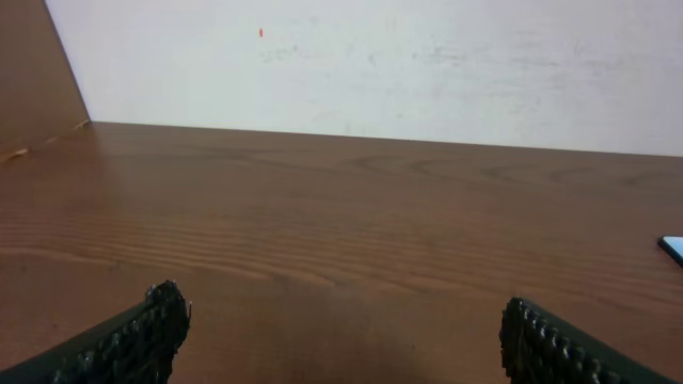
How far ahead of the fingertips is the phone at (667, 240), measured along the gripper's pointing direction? 24.1 cm or so.
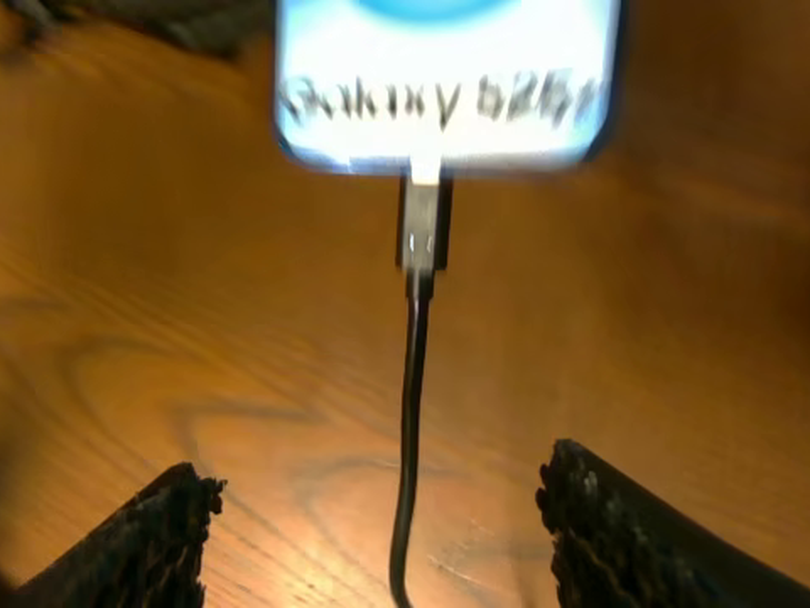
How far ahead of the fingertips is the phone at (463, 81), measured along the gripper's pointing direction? 4.8 cm or so.
